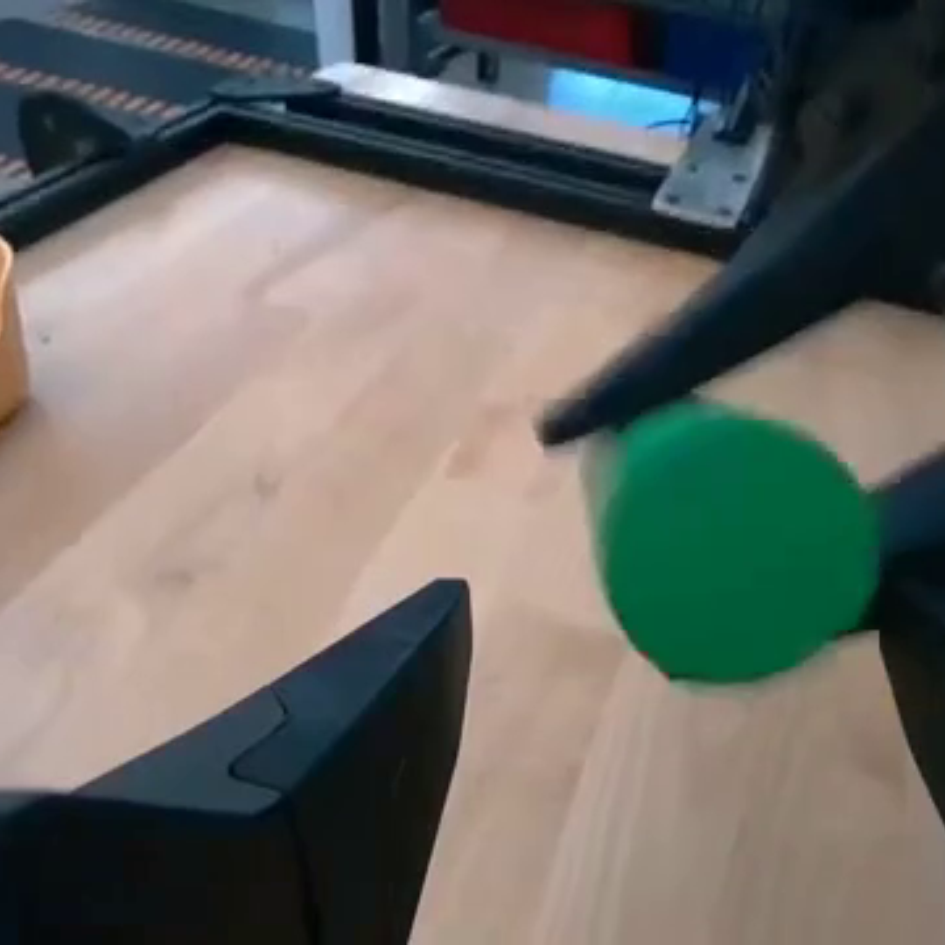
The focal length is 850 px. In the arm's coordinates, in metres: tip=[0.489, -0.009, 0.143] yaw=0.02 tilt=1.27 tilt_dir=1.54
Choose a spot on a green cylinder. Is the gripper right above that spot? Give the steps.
Green cylinder: pixel (733, 513)
Spot straight below the gripper: (670, 629)
Offset right in the picture ≈ 0.001 m
Offset up in the picture ≈ -0.005 m (measured in the arm's xy plane; from this camera angle, the point appears above the landing spot)
Picture right, in the arm's axes = (cos(yaw), sin(yaw)) = (cos(0.02), sin(0.02)) = (1.000, 0.020)
Picture up, in the arm's axes = (-sin(yaw), cos(yaw)) = (-0.020, 1.000)
Move = offset right * picture right + offset up * picture up = 0.001 * (1.000, 0.020) + (-0.005) * (-0.020, 1.000) = (0.001, -0.005) m
Goal = tip + move = (0.489, -0.009) + (0.001, -0.005) = (0.490, -0.014) m
Distance to move = sqrt(0.001^2 + (-0.005)^2) = 0.005 m
Lined up (within 0.02 m)? 0.005 < 0.02, so yes
